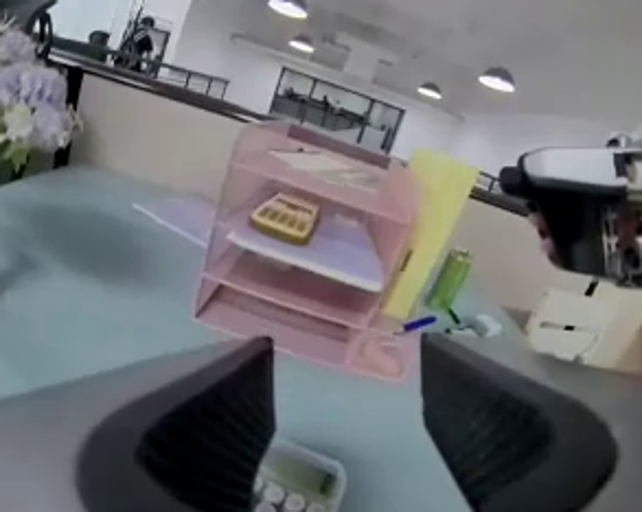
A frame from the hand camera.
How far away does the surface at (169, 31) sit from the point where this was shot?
About 436 cm.
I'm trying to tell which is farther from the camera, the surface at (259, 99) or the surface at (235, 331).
The surface at (259, 99) is more distant.
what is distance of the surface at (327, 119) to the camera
Close to 735 cm.
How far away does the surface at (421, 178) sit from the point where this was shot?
The camera is 52 cm from the surface at (421, 178).
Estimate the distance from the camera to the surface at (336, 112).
About 729 cm.
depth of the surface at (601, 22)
The camera is 267 cm from the surface at (601, 22).
